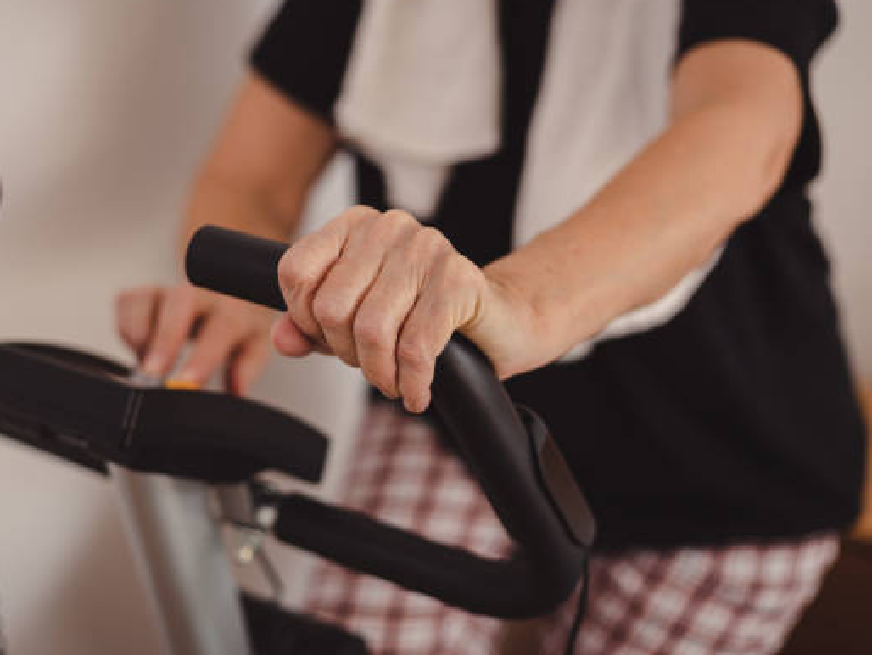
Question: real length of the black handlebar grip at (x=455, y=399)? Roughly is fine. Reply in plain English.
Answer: About 29 centimetres.

